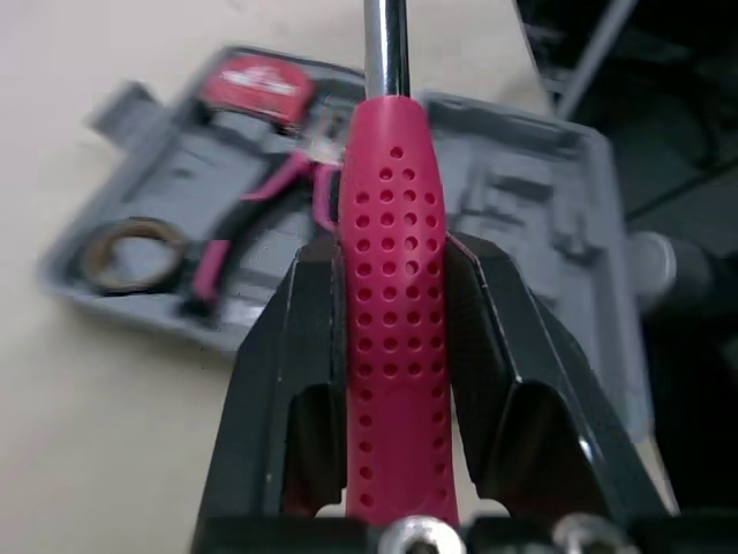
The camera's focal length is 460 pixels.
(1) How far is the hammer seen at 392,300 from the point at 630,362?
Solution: 17.6 cm
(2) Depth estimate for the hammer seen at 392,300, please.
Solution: 8.2 cm
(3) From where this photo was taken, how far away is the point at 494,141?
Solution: 30.1 cm
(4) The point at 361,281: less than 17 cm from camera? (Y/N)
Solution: Y
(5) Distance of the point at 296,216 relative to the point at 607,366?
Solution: 17.6 cm
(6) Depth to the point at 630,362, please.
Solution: 20.9 cm
